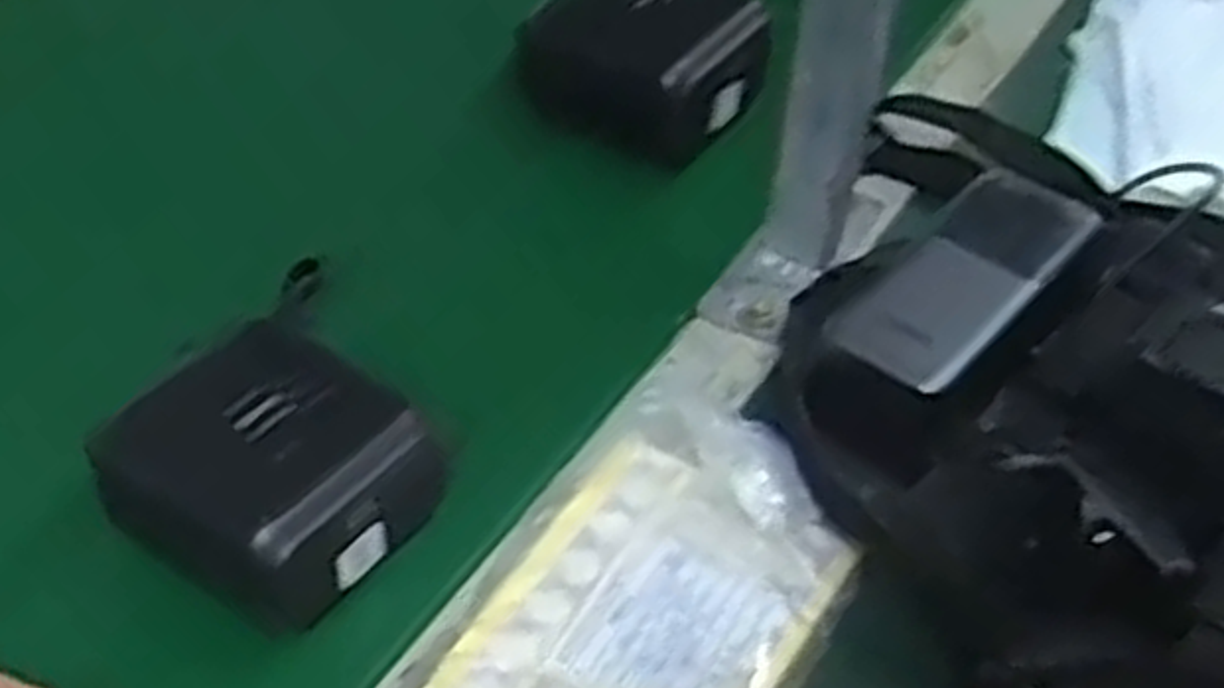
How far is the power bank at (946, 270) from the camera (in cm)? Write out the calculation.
Edges: (873, 370), (1054, 190)
Real size ≈ 9.5 cm
Size in the image = √((1054 − 873)² + (370 − 190)²) = 255 px
Focal length ≈ 1510 px
Depth = focal length × real size / size in the image = 1510 × 9.5 / 255 = 56.3 cm
